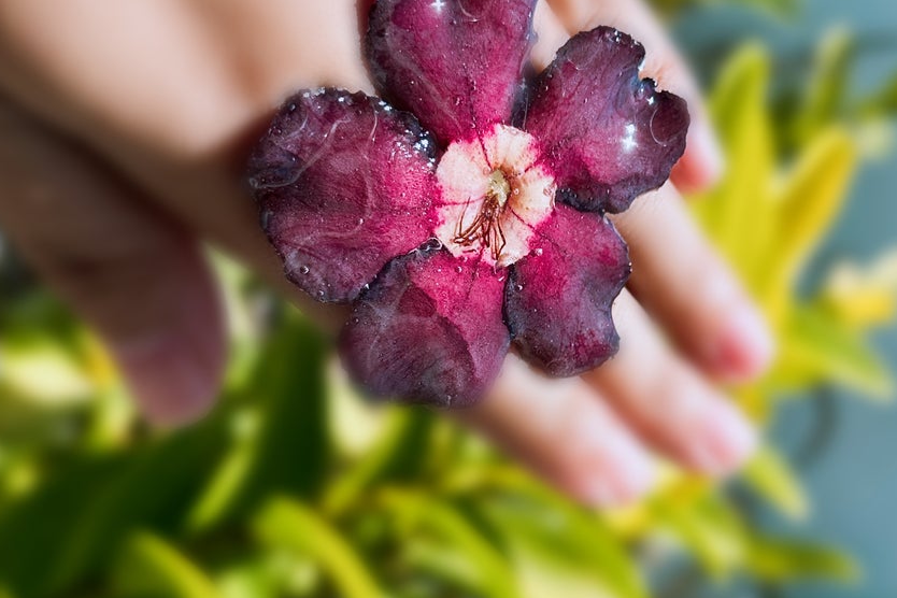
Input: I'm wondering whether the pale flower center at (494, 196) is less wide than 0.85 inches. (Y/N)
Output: Y.
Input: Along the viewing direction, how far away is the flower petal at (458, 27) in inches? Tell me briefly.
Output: The camera is separated from the flower petal at (458, 27) by 9.6 inches.
